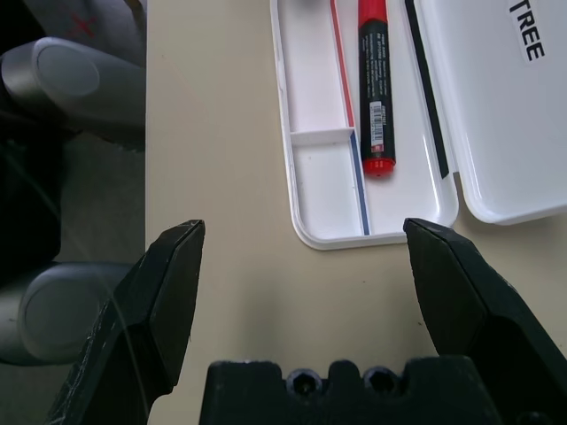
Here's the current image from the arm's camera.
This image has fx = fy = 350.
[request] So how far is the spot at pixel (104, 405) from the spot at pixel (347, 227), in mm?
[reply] 146 millimeters
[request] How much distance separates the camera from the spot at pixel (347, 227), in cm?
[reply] 19.0 centimeters
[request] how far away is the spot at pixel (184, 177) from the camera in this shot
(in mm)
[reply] 202 millimeters
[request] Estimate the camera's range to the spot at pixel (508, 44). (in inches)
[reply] 6.7 inches
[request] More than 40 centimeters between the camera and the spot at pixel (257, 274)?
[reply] no
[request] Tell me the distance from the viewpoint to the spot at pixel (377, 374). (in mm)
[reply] 61 millimeters
